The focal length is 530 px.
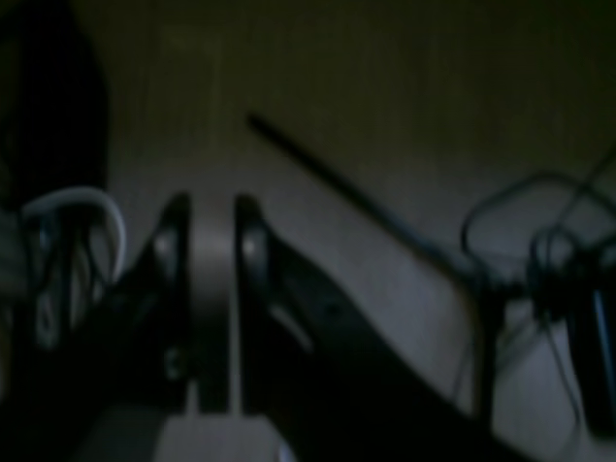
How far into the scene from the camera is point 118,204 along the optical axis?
0.464 metres

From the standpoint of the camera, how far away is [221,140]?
1.630 ft

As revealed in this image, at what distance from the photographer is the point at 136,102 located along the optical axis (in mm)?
483

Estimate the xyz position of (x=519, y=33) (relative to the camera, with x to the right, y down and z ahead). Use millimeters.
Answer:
(209, -198, 587)

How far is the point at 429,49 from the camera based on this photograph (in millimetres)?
561

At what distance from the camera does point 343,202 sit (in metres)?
0.515

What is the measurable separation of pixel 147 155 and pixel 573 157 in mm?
420

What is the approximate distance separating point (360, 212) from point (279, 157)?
0.092 m

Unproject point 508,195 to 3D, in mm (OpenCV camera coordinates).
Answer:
(191, -33, 556)

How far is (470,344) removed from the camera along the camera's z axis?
1.714ft

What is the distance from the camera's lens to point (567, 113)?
23.05 inches

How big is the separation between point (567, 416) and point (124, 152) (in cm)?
48.3

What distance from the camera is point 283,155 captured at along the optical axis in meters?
0.509

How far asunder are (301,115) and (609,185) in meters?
0.318

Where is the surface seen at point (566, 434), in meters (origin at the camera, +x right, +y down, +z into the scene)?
(0.239, 0.192, 0.531)

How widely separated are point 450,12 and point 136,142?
341 millimetres

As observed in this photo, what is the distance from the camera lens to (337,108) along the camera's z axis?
20.81 inches

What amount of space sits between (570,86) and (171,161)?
41.0 cm
